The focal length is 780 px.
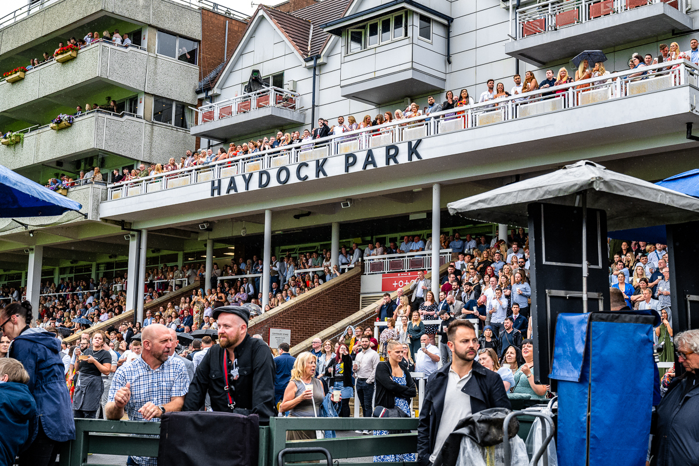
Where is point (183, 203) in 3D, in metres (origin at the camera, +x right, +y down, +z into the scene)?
(-5.78, -1.04, 27.19)

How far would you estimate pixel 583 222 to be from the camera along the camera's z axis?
22.7 feet

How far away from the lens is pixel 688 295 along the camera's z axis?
24.5 ft

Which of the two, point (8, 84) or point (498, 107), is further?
point (8, 84)

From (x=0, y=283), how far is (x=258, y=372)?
1790 inches

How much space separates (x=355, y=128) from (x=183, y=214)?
29.1 ft

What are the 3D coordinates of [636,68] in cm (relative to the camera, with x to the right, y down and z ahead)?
(614, -351, 1670)

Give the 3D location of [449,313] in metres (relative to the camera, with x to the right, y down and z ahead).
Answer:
(2.31, 1.85, 17.95)

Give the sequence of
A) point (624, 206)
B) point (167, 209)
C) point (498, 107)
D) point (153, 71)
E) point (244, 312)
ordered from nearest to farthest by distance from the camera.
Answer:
point (244, 312) < point (624, 206) < point (498, 107) < point (167, 209) < point (153, 71)

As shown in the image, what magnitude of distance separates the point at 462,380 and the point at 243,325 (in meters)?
1.73

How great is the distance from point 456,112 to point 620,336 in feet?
51.5

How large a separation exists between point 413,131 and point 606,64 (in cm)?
617

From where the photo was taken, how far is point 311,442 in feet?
18.9

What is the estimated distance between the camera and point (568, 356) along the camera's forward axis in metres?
6.03

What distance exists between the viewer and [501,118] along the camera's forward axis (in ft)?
63.7

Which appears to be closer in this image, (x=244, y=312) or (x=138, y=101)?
(x=244, y=312)

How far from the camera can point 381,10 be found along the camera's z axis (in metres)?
25.8

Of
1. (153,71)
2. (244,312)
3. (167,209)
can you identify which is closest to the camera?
(244,312)

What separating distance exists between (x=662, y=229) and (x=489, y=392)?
156 inches

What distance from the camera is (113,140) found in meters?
32.7

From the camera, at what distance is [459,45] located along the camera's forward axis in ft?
86.0

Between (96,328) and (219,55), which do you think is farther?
(219,55)

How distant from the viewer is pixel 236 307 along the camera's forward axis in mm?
5926
